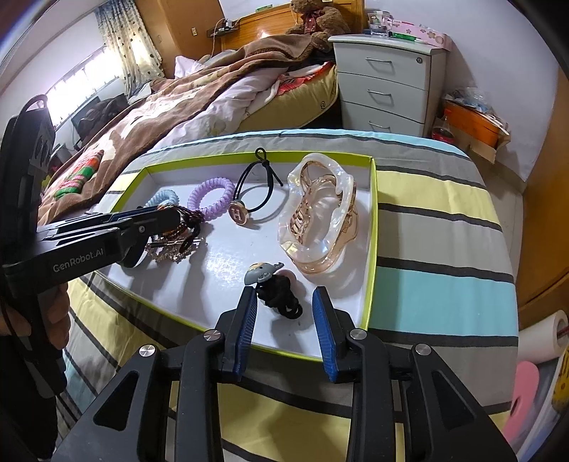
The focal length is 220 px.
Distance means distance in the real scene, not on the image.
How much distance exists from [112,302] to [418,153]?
367 millimetres

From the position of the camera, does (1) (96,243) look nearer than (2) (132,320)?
Yes

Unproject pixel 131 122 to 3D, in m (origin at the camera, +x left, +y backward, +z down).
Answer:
(0.738, -0.761, -0.568)

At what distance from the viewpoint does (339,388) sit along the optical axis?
0.103m

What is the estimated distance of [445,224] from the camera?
0.473 ft

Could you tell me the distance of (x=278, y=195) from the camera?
0.194 meters

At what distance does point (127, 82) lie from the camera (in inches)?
58.27

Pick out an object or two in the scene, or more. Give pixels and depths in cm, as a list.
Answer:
- grey charm (281, 294): 12.8 cm
- striped cloth (444, 248): 13.4 cm

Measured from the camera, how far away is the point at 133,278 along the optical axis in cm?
17.8

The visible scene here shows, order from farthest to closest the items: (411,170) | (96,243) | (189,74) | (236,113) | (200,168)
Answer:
1. (189,74)
2. (236,113)
3. (200,168)
4. (411,170)
5. (96,243)

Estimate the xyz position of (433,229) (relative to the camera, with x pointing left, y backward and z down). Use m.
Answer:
(-0.120, -0.145, -0.008)

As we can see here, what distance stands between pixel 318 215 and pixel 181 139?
52.3 cm

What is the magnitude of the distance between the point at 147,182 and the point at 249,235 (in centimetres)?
18.6

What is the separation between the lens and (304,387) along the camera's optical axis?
0.108m

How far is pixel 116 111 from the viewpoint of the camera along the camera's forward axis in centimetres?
146.9

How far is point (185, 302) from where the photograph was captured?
154mm

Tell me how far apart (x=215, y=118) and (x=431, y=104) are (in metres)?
0.779
